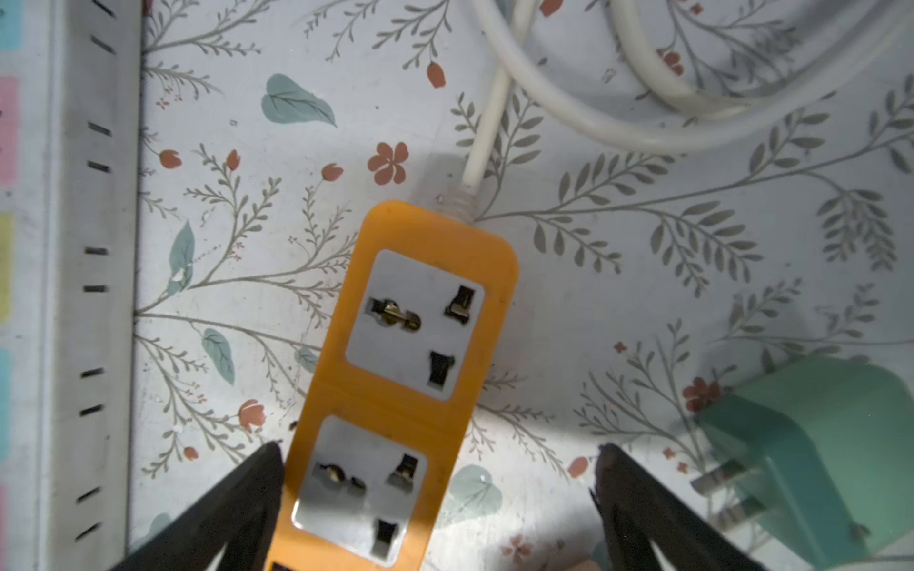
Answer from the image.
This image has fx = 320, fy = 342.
Q1. Estimate the teal plug's position minus the fingertip point, component-wise along the camera axes x forward, y right, z up, in centimetres.
A1. (-0.5, 10.3, 1.0)

Q2. Output the position of the orange power strip minus the position of the fingertips, along camera axes x forward, y right, z up, in centimetres.
A2. (0.1, -1.7, 1.5)

